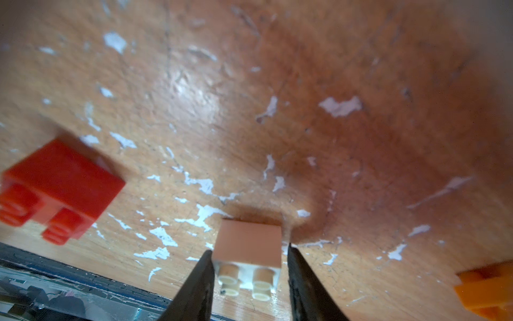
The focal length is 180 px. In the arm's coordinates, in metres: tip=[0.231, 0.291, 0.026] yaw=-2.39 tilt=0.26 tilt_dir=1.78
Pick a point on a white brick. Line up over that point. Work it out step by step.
White brick: at (248, 241)
Where the gripper would land: (252, 258)
Error right in the image ≈ -0.003 m
Error up in the image ≈ 0.016 m
Image right, in the arm's axes = (cos(yaw), sin(yaw)) = (cos(-2.39), sin(-2.39)) = (-0.731, -0.683)
Image up, in the arm's axes = (-sin(yaw), cos(yaw)) = (0.683, -0.731)
Move = error right × image right + error up × image up = -0.003 × (-0.731, -0.683) + 0.016 × (0.683, -0.731) = (0.013, -0.010) m
New position = tip + move = (0.231, 0.291) + (0.013, -0.010) = (0.244, 0.281) m
Distance to move = √(0.013² + (-0.010)²) = 0.016 m
Lined up already (within 0.02 m)? 0.016 < 0.02, so yes
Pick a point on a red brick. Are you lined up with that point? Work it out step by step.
Red brick: at (60, 183)
Where the gripper would land: (252, 258)
Error right in the image ≈ -0.075 m
Error up in the image ≈ 0.047 m
Image right, in the arm's axes = (cos(yaw), sin(yaw)) = (cos(-2.39), sin(-2.39)) = (-0.731, -0.683)
Image up, in the arm's axes = (-sin(yaw), cos(yaw)) = (0.683, -0.731)
Move = error right × image right + error up × image up = -0.075 × (-0.731, -0.683) + 0.047 × (0.683, -0.731) = (0.087, 0.017) m
New position = tip + move = (0.231, 0.291) + (0.087, 0.017) = (0.318, 0.308) m
Distance to move = √(0.087² + 0.017²) = 0.089 m
Lined up (within 0.02 m)? 0.089 ≥ 0.02, so no
